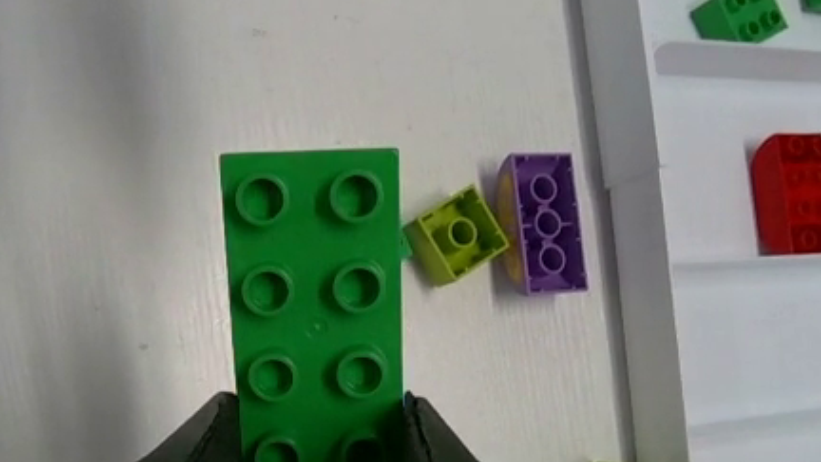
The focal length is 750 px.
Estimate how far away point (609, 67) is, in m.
0.354
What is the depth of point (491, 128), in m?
0.352
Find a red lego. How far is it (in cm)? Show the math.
Location: (791, 175)
Endpoints: (785, 135), (801, 254)
Span in pixels = √((801 − 785)² + (254 − 135)²) = 120 px
Actual span ≈ 6.1 cm
Distance from the camera = focal length × actual span ÷ span in pixels = 750 × 6.1 ÷ 120 = 38.1 cm
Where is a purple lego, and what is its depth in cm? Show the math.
Location: (536, 196)
Endpoints: (530, 154), (547, 292)
Span in pixels = √((547 − 530)² + (292 − 154)²) = 139 px
Actual span ≈ 6.3 cm
Distance from the camera = focal length × actual span ÷ span in pixels = 750 × 6.3 ÷ 139 = 34.0 cm
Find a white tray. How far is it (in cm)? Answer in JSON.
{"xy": [795, 381], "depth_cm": 38.9}
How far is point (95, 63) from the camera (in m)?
0.301
